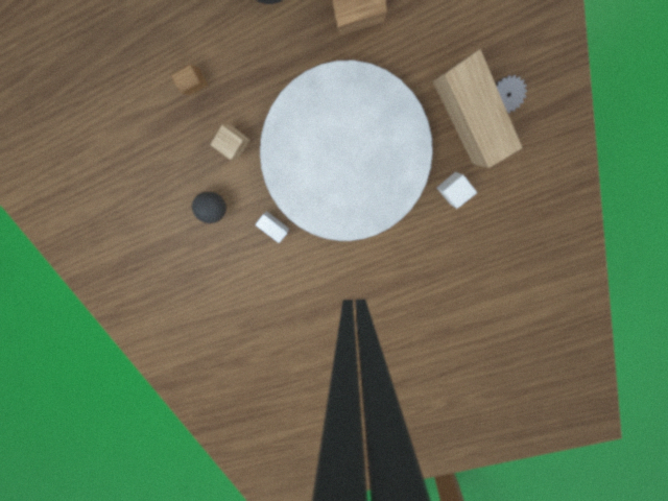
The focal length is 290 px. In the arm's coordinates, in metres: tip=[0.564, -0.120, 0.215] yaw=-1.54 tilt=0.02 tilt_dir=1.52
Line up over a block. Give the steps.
Block: pixel (272, 227)
Going straight down, the gripper lands at: (349, 185)
Error right in the picture: about -0.110 m
Error up in the picture: about -0.050 m
Picture right, in the arm's axes = (cos(yaw), sin(yaw)) = (cos(-1.54), sin(-1.54)) = (0.031, -1.000)
Picture up, in the arm's axes = (-sin(yaw), cos(yaw)) = (1.000, 0.031)
Move = error right * picture right + error up * picture up = -0.110 * (0.031, -1.000) + (-0.050) * (1.000, 0.031) = (-0.053, 0.108) m
New position = tip + move = (0.564, -0.120) + (-0.053, 0.108) = (0.511, -0.012) m
Length of the move = sqrt((-0.053)^2 + 0.108^2) = 0.120 m
Already lined up (within 0.02 m)? 0.120 >= 0.02, so no
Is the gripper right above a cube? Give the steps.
Cube: pixel (456, 190)
Going straight down, the gripper lands at: (349, 185)
Error right in the picture: about 0.135 m
Error up in the picture: about -0.006 m
Picture right, in the arm's axes = (cos(yaw), sin(yaw)) = (cos(-1.54), sin(-1.54)) = (0.031, -1.000)
Picture up, in the arm's axes = (-sin(yaw), cos(yaw)) = (1.000, 0.031)
Move = error right * picture right + error up * picture up = 0.135 * (0.031, -1.000) + (-0.006) * (1.000, 0.031) = (-0.002, -0.135) m
New position = tip + move = (0.564, -0.120) + (-0.002, -0.135) = (0.562, -0.255) m
Length of the move = sqrt((-0.002)^2 + (-0.135)^2) = 0.135 m
Lined up (within 0.02 m)? 0.135 >= 0.02, so no
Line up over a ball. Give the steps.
Ball: pixel (209, 207)
Going straight down, the gripper lands at: (349, 185)
Error right in the picture: about -0.183 m
Error up in the picture: about -0.013 m
Picture right, in the arm's axes = (cos(yaw), sin(yaw)) = (cos(-1.54), sin(-1.54)) = (0.031, -1.000)
Picture up, in the arm's axes = (-sin(yaw), cos(yaw)) = (1.000, 0.031)
Move = error right * picture right + error up * picture up = -0.183 * (0.031, -1.000) + (-0.013) * (1.000, 0.031) = (-0.019, 0.183) m
New position = tip + move = (0.564, -0.120) + (-0.019, 0.183) = (0.545, 0.063) m
Length of the move = sqrt((-0.019)^2 + 0.183^2) = 0.184 m
Already lined up (within 0.02 m)? 0.184 >= 0.02, so no
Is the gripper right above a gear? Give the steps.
Gear: pixel (513, 92)
Going straight down, the gripper lands at: (349, 185)
Error right in the picture: about 0.195 m
Error up in the picture: about 0.103 m
Picture right, in the arm's axes = (cos(yaw), sin(yaw)) = (cos(-1.54), sin(-1.54)) = (0.031, -1.000)
Picture up, in the arm's axes = (-sin(yaw), cos(yaw)) = (1.000, 0.031)
Move = error right * picture right + error up * picture up = 0.195 * (0.031, -1.000) + 0.103 * (1.000, 0.031) = (0.109, -0.192) m
New position = tip + move = (0.564, -0.120) + (0.109, -0.192) = (0.673, -0.312) m
Length of the move = sqrt(0.109^2 + (-0.192)^2) = 0.221 m
Lined up (within 0.02 m)? 0.221 >= 0.02, so no
